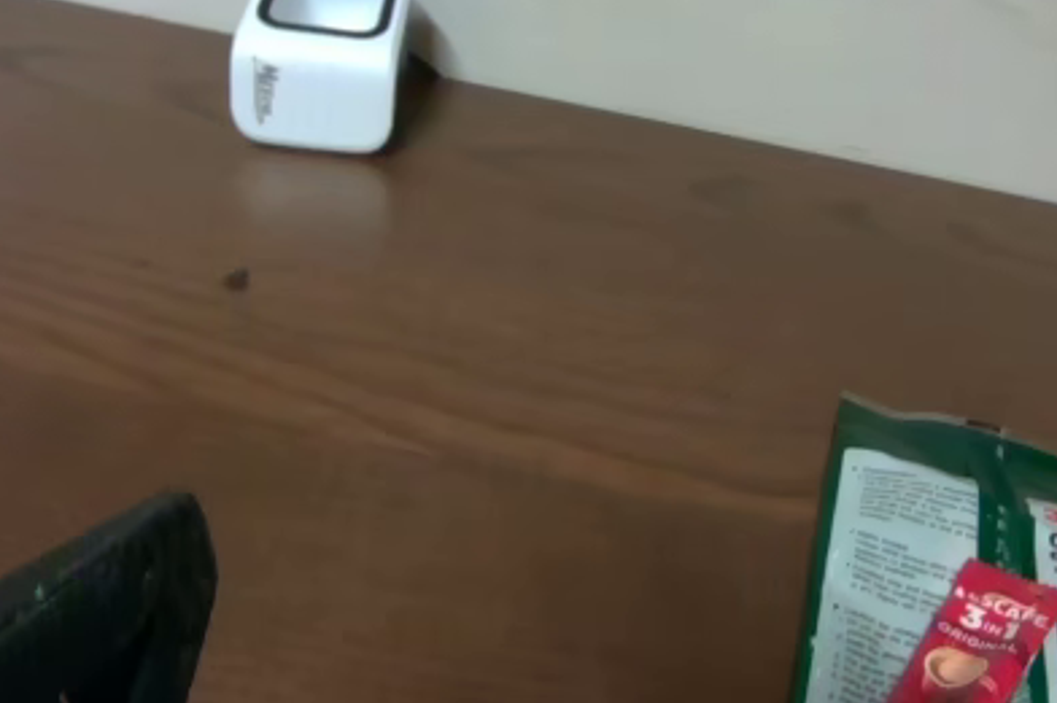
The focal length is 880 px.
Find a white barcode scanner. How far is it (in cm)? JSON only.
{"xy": [316, 44], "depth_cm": 47.0}
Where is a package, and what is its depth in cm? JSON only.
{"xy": [947, 496], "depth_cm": 32.9}
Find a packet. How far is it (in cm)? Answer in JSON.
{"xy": [996, 620], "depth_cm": 27.9}
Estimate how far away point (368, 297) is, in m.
0.40
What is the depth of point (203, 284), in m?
0.38
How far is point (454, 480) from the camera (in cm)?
31.2
